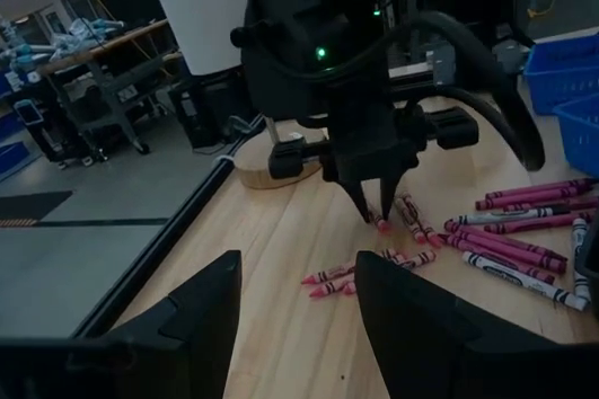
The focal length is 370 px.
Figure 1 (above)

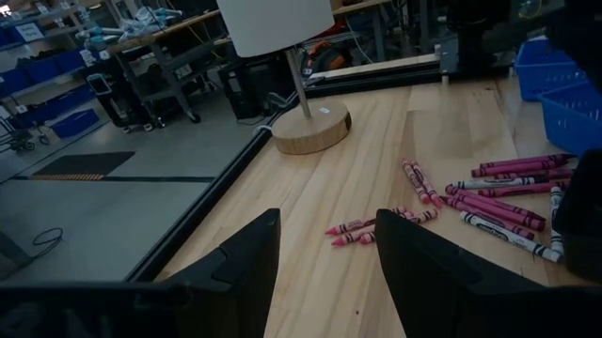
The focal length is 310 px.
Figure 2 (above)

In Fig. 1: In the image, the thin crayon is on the right.
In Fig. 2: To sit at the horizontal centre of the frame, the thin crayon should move left.
